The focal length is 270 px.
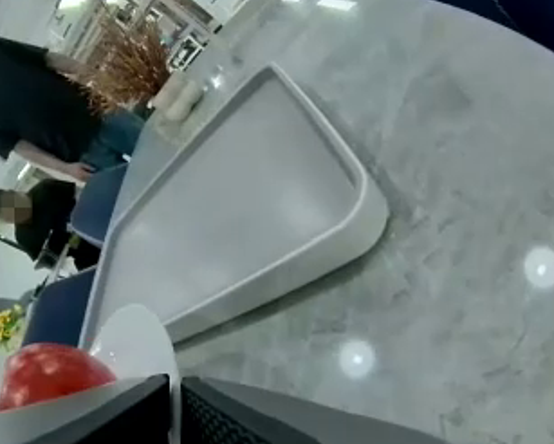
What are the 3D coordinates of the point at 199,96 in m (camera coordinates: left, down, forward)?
(0.148, -0.269, 0.539)

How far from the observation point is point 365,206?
0.462 ft

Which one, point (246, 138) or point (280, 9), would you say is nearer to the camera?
point (246, 138)

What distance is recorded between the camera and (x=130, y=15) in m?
1.887

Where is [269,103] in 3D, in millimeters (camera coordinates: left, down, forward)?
(3, -126, 290)

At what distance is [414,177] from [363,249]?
2.16 inches

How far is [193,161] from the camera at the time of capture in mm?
351

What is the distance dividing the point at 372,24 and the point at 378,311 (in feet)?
0.919

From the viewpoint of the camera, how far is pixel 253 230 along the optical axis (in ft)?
0.706

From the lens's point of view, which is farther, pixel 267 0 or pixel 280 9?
pixel 267 0

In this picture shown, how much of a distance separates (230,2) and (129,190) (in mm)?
4782

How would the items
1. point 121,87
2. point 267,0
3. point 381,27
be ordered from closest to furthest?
point 381,27
point 121,87
point 267,0

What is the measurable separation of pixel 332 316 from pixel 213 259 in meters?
0.117

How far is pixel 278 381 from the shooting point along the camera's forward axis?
148mm

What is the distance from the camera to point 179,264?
0.260 meters

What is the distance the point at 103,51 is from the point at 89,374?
53.9 cm

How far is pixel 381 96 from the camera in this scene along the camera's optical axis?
21.2cm

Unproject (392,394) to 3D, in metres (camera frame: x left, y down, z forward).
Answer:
(-0.057, 0.075, 0.115)

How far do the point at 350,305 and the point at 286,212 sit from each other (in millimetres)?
80

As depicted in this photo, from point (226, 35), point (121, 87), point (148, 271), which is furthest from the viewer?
point (226, 35)

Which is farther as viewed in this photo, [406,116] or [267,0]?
[267,0]

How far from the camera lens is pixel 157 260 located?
0.291m

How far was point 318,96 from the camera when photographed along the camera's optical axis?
26.6 centimetres
